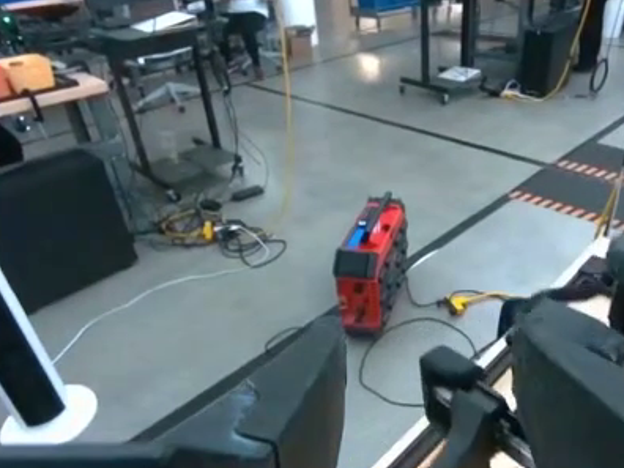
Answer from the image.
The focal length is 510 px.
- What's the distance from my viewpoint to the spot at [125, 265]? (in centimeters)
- 271.5 centimeters
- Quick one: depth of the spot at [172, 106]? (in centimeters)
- 467.1 centimeters
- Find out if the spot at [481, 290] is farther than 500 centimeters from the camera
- No
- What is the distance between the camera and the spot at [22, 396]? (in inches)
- 70.7 inches
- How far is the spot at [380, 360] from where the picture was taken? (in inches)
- 75.5 inches
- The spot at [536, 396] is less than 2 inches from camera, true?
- No
